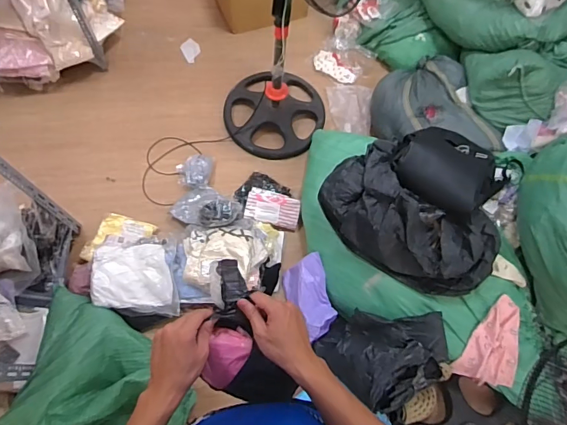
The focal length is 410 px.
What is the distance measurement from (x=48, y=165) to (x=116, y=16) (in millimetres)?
801

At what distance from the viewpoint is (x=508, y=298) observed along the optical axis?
1.39 metres

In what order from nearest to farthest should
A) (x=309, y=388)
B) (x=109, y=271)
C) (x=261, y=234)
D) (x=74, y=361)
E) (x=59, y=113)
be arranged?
1. (x=309, y=388)
2. (x=74, y=361)
3. (x=109, y=271)
4. (x=261, y=234)
5. (x=59, y=113)

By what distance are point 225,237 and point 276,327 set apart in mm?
927

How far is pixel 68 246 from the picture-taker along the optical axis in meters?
1.59

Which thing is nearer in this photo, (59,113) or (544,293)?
(544,293)

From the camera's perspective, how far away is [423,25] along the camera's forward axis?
1917mm

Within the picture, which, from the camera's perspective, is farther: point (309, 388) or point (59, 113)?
point (59, 113)

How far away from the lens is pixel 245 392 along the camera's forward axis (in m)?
0.66

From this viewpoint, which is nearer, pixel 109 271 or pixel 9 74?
pixel 109 271

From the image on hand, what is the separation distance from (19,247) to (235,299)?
1.14m

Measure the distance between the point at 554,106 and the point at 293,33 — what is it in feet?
3.99

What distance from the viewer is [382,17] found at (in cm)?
199.0

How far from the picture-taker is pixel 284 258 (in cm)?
169.9

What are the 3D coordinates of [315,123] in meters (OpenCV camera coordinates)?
(0.146, -0.413, 1.900)

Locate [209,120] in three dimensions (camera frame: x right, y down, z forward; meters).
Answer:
(-0.344, -0.430, 1.923)

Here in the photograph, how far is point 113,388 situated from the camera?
1.33 m

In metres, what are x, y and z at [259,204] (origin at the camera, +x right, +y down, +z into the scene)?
(-0.100, -0.035, 1.709)

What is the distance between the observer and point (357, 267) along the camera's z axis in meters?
1.47

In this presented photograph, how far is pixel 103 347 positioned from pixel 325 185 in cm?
91.1

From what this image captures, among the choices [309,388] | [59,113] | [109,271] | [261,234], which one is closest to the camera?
[309,388]

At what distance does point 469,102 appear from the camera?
1.73 meters

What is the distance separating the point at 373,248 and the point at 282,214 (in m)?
0.47
